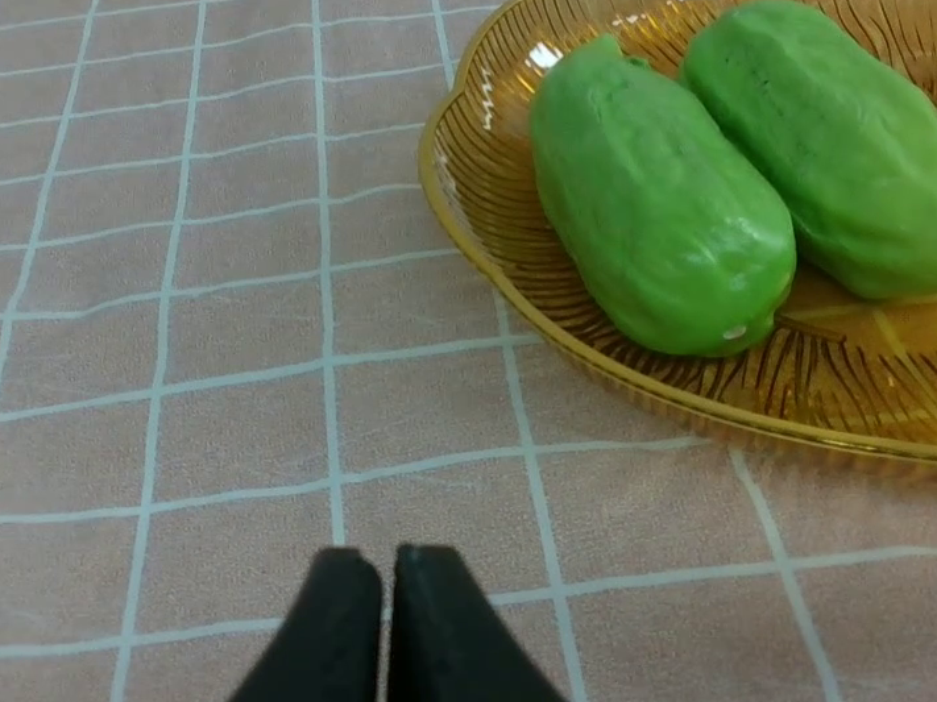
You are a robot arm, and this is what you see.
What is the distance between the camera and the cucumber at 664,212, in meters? About 0.289 m
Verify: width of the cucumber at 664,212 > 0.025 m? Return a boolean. True
